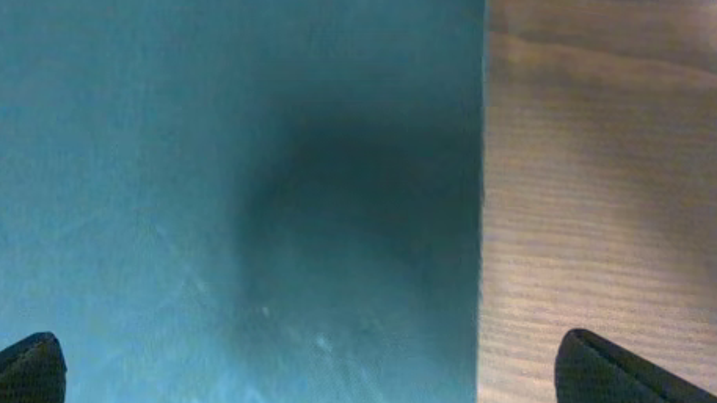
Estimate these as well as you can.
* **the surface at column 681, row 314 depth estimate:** 26.3 centimeters
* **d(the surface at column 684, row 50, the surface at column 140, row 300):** 28.2 centimeters
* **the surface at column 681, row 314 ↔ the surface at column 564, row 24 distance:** 15.4 centimeters
